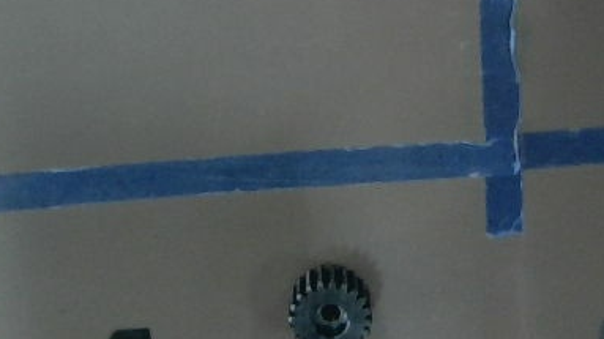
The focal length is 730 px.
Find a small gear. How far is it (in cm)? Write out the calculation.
Location: (331, 305)
Edge pixels: (289, 311), (371, 311)
Size in pixels = 371 - 289 = 82 px
Real size ~ 2.2 cm
Distance from the camera = focal length * real size / size in pixels = 730 * 2.2 / 82 = 19.6 cm
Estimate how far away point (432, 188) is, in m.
0.196
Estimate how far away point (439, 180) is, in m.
0.195
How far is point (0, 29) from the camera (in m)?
0.189
